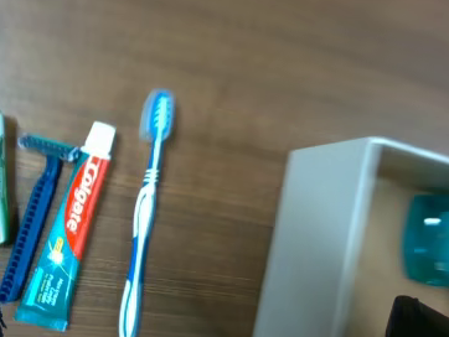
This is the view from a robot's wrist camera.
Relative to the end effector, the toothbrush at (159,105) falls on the left.
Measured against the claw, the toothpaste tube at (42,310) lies left.
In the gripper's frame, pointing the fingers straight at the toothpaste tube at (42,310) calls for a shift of 10.5 cm to the left and 13.2 cm down.
